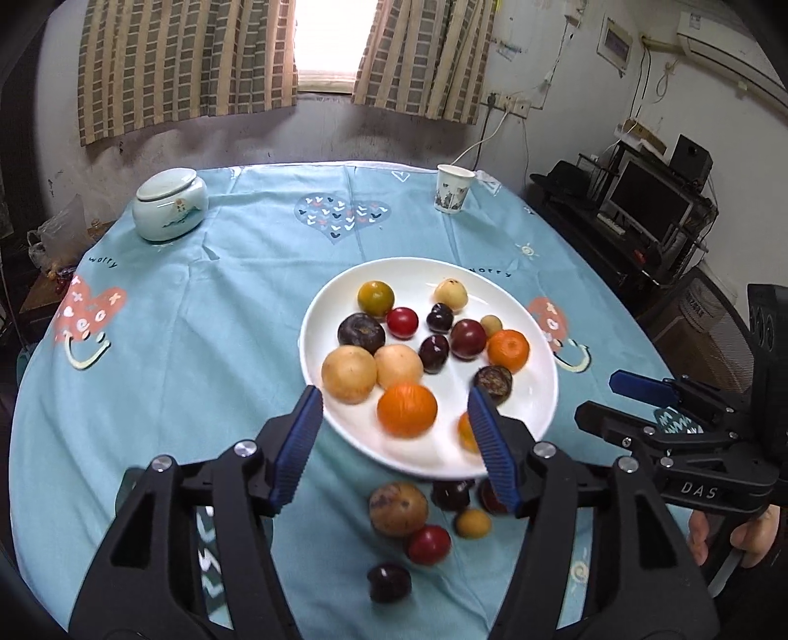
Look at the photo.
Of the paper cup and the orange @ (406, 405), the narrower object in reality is the orange.
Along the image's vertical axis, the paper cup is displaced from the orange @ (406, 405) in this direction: up.
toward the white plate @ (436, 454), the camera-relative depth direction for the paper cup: closer
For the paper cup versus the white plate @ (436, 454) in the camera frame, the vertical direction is up.
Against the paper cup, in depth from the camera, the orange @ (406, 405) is closer.
